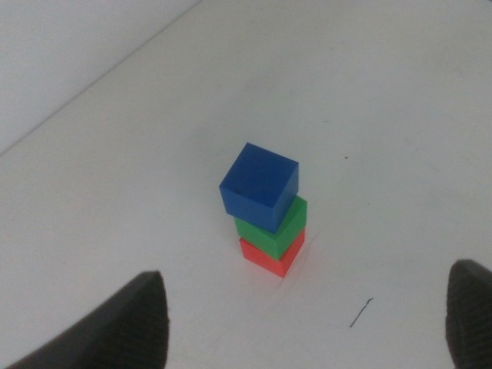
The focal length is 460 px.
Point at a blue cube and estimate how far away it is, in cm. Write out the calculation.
Position in the image: (259, 182)
Edges: (243, 219), (275, 154)
Apparent size = √((275 − 243)² + (219 − 154)²) = 72 px
True size ≈ 6.6 cm
Distance from the camera = focal length × true size / apparent size = 460 × 6.6 / 72 = 42.2 cm
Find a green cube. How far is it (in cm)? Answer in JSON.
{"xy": [271, 242], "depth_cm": 42.6}
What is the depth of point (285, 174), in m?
0.39
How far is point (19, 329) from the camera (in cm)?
49.3
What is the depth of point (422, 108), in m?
0.62
